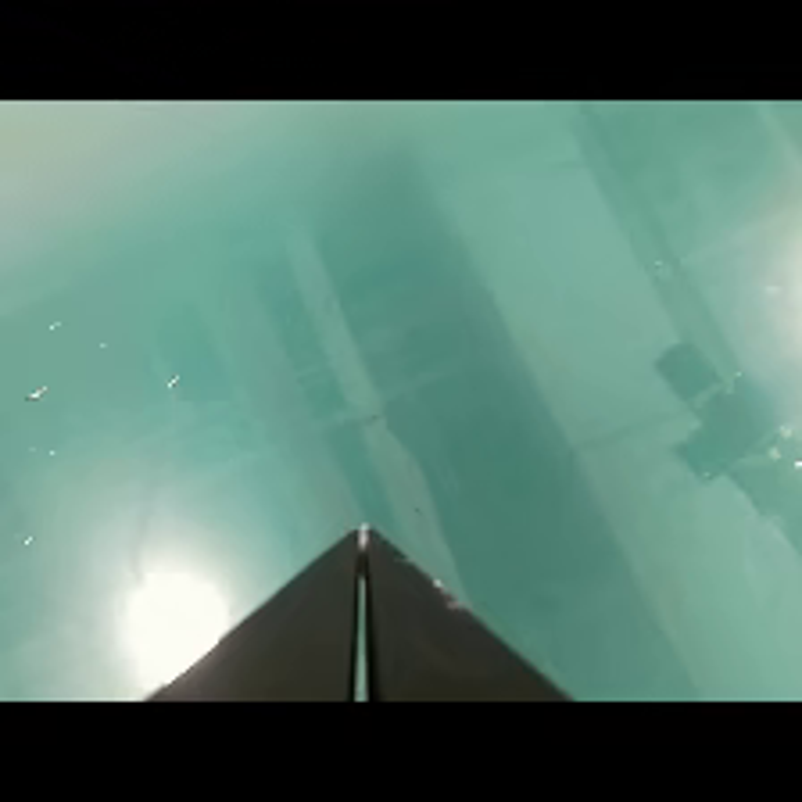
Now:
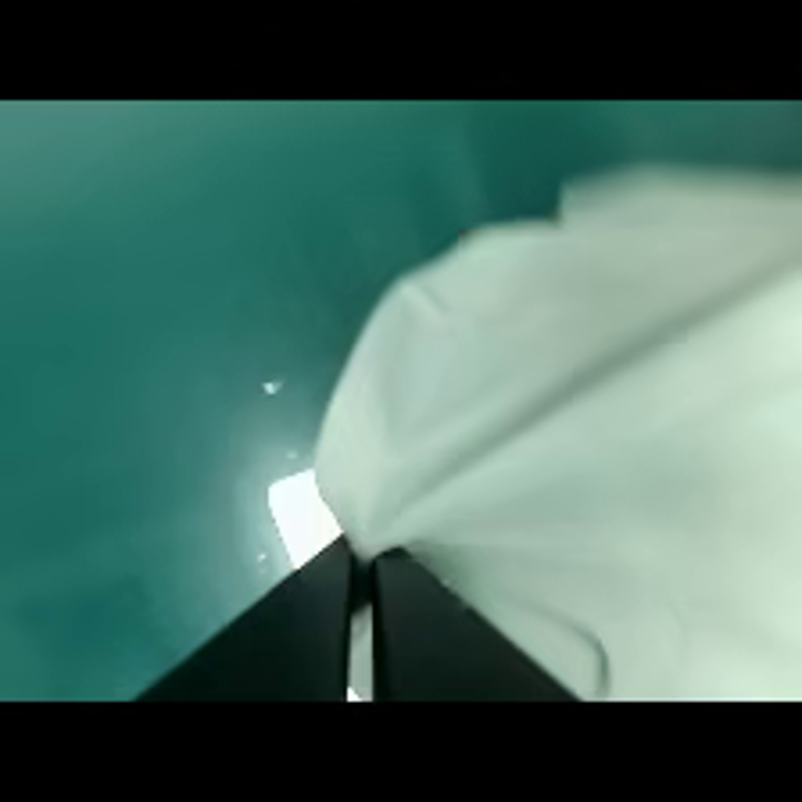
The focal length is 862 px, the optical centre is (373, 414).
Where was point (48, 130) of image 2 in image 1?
out of view
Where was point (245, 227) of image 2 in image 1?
out of view
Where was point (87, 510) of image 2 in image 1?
out of view
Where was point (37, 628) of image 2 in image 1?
out of view
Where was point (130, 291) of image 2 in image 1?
out of view
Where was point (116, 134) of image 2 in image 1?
out of view
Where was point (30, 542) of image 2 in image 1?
out of view
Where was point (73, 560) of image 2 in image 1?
out of view
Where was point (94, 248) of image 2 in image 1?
out of view
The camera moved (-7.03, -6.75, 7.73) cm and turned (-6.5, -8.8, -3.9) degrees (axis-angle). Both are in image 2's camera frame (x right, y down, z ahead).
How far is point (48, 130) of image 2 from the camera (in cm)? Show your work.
Same point in image 1: out of view, so can't triangulate
Depth by eye ≈ 45.7 cm
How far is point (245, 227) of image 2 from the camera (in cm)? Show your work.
Same point in image 1: out of view, so can't triangulate
Depth by eye ≈ 45.2 cm
